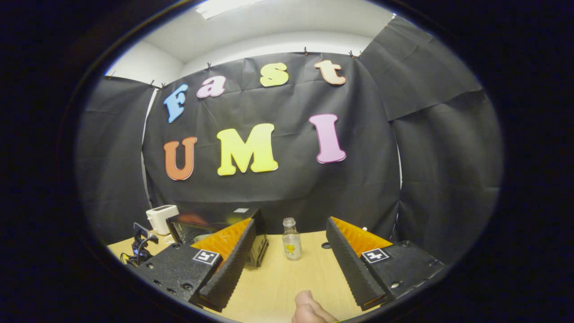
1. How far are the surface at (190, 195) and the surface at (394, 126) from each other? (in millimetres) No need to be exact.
1384 mm
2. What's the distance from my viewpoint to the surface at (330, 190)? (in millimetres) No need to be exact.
About 741 mm.
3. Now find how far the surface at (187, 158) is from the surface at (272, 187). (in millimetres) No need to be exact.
They're about 603 mm apart.
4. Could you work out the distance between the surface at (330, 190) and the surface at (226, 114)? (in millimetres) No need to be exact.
Around 808 mm.
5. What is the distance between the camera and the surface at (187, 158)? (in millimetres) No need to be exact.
Roughly 774 mm from the viewpoint.
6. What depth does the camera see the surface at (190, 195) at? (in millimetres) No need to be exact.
759 mm or so.
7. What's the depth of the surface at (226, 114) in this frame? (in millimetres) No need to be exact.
Its depth is about 803 mm.
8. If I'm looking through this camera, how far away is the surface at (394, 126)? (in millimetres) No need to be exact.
I'd estimate 680 mm.
